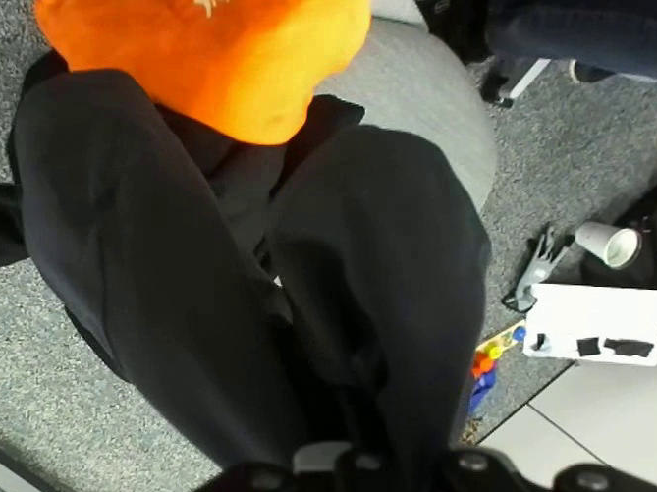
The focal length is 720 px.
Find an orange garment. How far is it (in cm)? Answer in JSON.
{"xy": [230, 43], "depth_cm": 43.4}
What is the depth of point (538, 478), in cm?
174.9
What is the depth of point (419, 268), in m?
0.152
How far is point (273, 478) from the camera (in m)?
0.121
